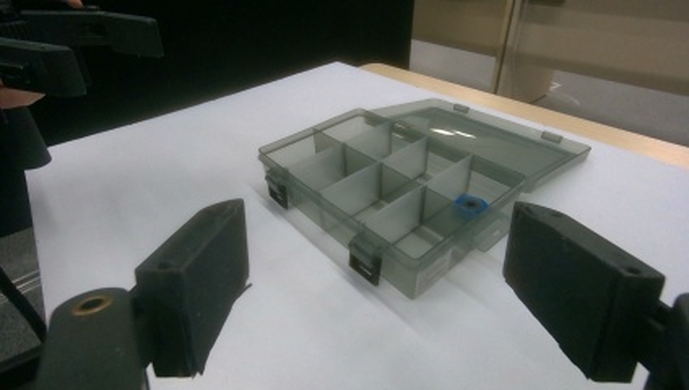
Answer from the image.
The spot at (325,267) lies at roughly 263 millimetres from the camera.
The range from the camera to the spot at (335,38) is 1020 millimetres.
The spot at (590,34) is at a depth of 1377 millimetres.
